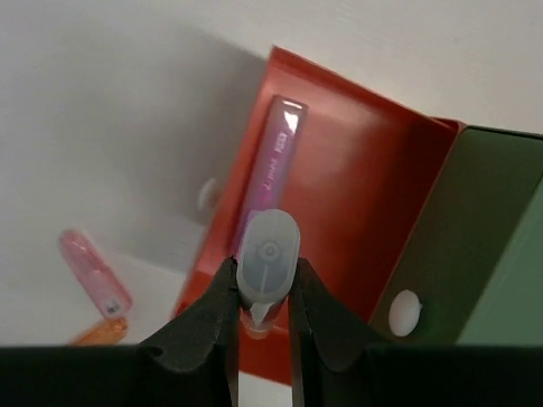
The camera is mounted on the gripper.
### Say how much deeper point 461,187 sits than point 487,315. Use m.
0.034 metres.

### How much distance lies between point 506,305 and point 305,211, point to point, in m?
0.154 metres.

### distance camera point 305,211
Use m.
0.305 metres.

### Point 505,207 from point 487,315, distance, in m?
0.043 metres.

